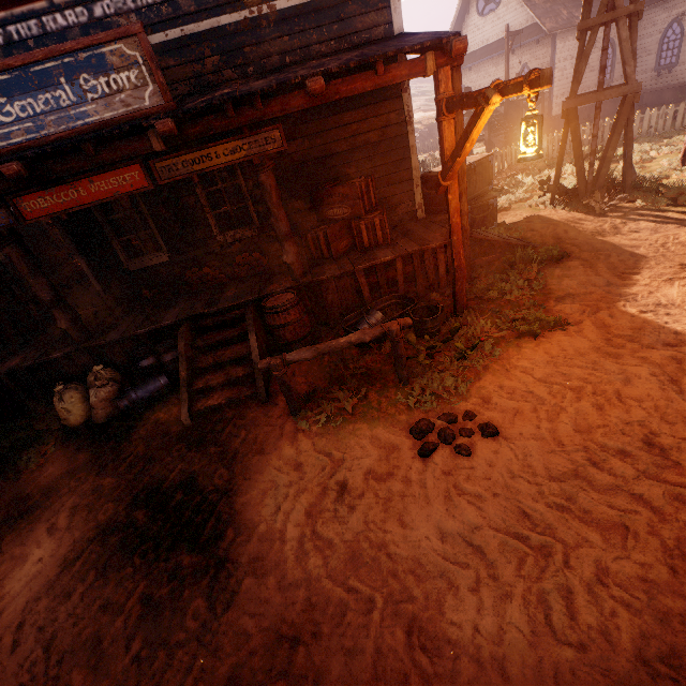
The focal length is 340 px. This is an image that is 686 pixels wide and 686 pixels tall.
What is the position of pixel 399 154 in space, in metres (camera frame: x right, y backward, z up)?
(1.16, -7.08, 3.88)

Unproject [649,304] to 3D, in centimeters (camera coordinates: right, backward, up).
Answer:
(431, -483, 54)

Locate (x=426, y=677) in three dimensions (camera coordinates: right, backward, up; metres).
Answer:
(0.53, -2.19, -2.14)

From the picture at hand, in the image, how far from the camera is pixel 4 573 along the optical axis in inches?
143

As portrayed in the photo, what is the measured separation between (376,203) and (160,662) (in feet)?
22.8

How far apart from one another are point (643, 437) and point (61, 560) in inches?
234

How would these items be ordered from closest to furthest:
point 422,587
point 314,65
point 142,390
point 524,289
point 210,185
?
point 422,587
point 314,65
point 142,390
point 524,289
point 210,185

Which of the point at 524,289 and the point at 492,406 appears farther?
the point at 524,289

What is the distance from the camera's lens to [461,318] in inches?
211

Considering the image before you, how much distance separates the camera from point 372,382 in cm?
485

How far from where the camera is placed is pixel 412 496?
10.7 feet

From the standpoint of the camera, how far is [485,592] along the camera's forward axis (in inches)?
98.4

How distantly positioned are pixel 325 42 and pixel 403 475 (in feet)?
23.5

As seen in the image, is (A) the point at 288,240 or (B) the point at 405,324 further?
(A) the point at 288,240

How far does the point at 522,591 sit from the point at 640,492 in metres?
1.33

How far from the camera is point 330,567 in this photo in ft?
9.53

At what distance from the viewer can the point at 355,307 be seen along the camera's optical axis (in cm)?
649

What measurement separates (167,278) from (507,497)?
747cm

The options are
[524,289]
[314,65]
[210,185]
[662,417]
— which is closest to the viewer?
[662,417]

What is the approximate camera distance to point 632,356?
13.5ft

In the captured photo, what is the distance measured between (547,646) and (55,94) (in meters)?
7.38

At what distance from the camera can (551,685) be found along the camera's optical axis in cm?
204
